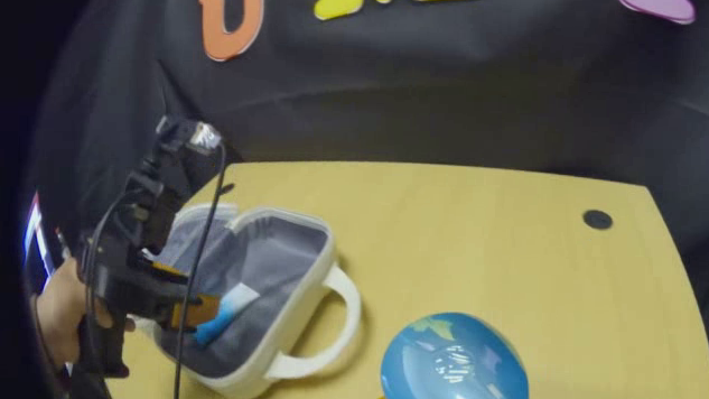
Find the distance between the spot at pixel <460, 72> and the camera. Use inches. 25.2 in
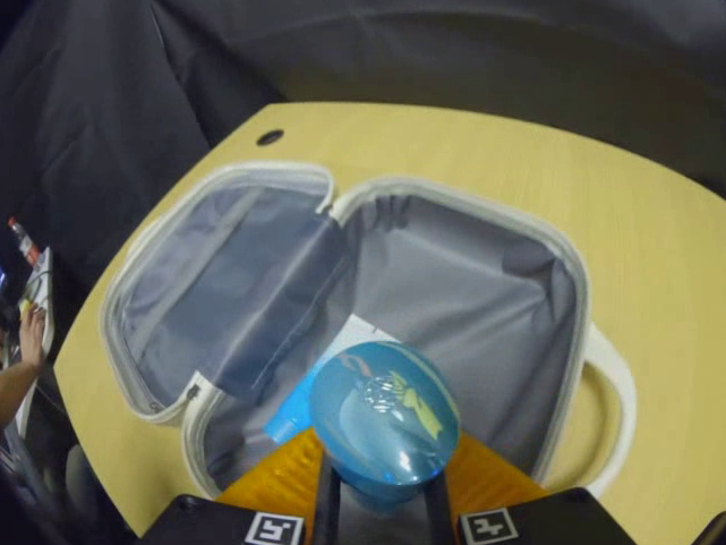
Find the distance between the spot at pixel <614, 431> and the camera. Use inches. 9.0 in
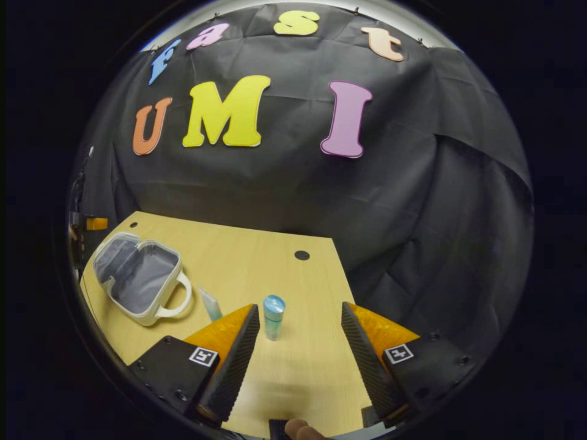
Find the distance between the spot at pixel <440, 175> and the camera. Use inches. 27.8 in
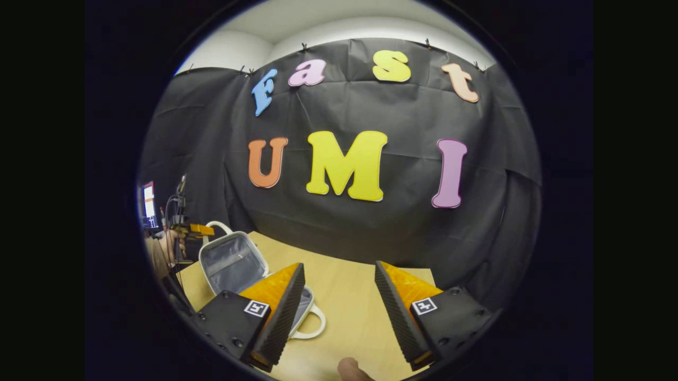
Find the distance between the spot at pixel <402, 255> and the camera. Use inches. 29.3 in
